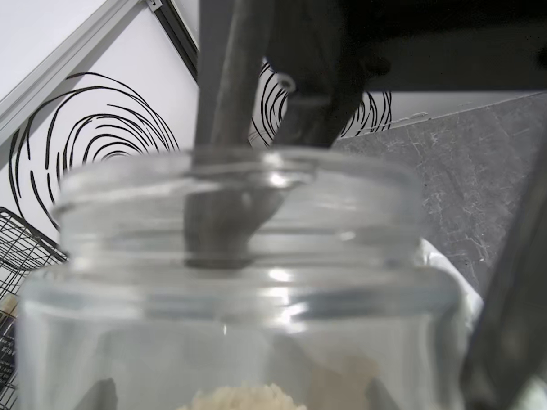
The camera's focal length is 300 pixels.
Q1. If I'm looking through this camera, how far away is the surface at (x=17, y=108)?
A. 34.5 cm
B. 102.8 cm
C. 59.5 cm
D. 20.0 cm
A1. A. 34.5 cm

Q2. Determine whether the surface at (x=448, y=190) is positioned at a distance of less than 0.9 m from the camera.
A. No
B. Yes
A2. B. Yes

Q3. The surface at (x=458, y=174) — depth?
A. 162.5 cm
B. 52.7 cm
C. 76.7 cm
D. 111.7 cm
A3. B. 52.7 cm

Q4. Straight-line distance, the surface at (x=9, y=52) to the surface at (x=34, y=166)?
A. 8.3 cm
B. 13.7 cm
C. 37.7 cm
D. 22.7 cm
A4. B. 13.7 cm

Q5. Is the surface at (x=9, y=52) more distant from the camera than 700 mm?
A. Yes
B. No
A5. B. No

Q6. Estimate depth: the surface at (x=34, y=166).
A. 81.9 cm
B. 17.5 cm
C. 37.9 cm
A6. C. 37.9 cm

